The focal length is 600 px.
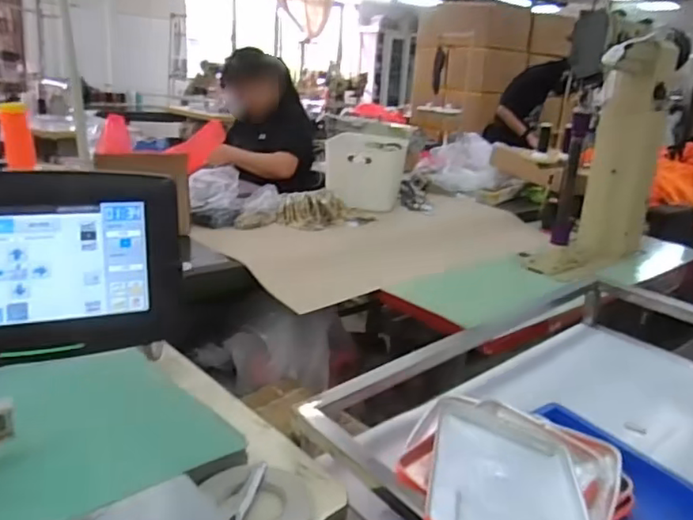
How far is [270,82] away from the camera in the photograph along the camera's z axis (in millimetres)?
2162

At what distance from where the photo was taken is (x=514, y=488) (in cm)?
69.6

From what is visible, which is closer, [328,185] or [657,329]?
[657,329]

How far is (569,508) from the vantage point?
674mm

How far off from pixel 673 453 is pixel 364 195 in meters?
1.078

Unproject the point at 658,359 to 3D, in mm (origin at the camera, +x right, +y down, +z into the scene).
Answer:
(605, 192, 1153)

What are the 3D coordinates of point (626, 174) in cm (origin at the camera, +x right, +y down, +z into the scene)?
(77.1, -23.6, 162.4)

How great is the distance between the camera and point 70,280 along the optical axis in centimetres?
45.5

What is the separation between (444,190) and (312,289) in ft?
2.574

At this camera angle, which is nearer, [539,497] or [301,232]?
[539,497]

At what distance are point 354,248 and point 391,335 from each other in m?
0.681

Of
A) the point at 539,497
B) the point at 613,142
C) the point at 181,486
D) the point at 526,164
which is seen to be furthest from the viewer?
the point at 526,164

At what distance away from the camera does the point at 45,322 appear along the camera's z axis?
1.489ft

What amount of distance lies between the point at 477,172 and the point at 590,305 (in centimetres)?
101.6

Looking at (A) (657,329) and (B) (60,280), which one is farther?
(A) (657,329)

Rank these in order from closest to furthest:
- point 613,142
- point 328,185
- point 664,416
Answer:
1. point 664,416
2. point 613,142
3. point 328,185

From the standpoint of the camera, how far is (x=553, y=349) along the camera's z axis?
4.209ft

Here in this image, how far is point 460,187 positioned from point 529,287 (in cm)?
68.9

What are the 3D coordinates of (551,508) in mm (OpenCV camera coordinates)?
(230, 278, 672)

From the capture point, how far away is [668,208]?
218.2cm

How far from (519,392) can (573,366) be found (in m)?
0.133

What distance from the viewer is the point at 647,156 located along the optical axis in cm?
158.0

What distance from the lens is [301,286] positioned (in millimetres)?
1587
